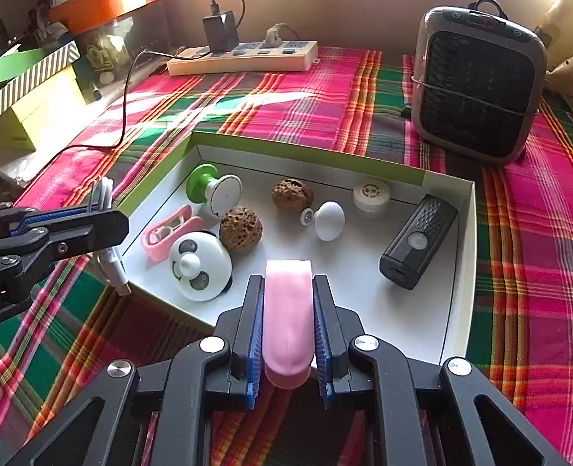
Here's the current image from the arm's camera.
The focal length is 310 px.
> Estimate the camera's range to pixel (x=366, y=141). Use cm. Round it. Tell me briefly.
Pixel (x=366, y=141) appears at a camera distance of 28 centimetres.
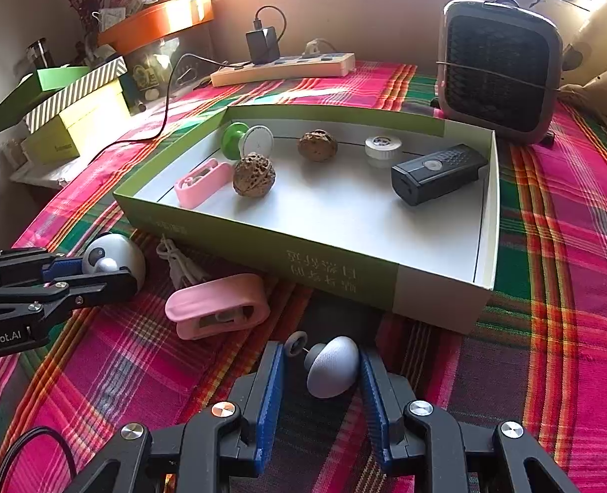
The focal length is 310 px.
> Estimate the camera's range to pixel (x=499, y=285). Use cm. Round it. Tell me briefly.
Pixel (x=499, y=285) appears at a camera distance of 13 centimetres.
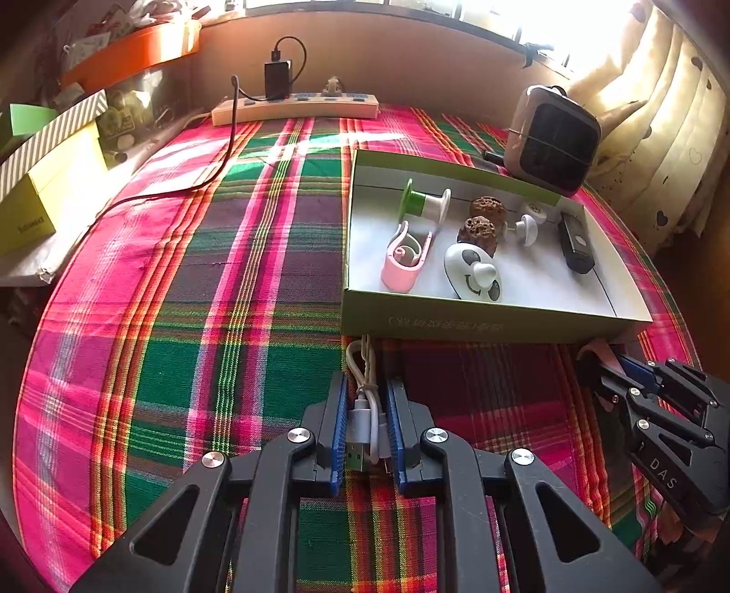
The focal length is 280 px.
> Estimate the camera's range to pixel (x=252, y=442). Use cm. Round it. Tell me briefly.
Pixel (x=252, y=442) appears at a camera distance of 11 centimetres.
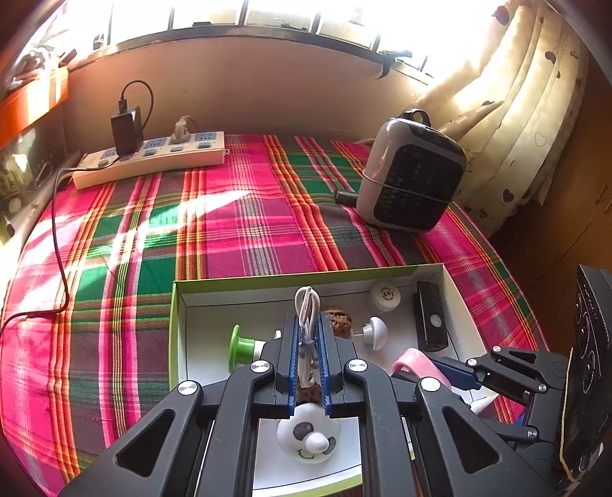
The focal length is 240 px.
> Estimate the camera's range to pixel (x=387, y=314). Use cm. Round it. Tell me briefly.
Pixel (x=387, y=314) appears at a camera distance of 20 centimetres.
